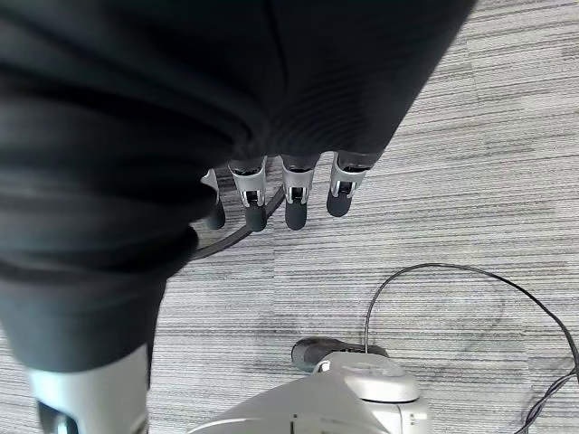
further back: the spot at (128,196) or the spot at (554,396):
the spot at (554,396)
further back: the spot at (187,410) or the spot at (510,349):
the spot at (187,410)
lens-to-spot at (574,198) distance:
53 cm
the spot at (564,377) camera depth:
49 cm
the spot at (268,277) camera distance:
62 cm
3D dist the spot at (128,196) to the spot at (574,198):
76 cm
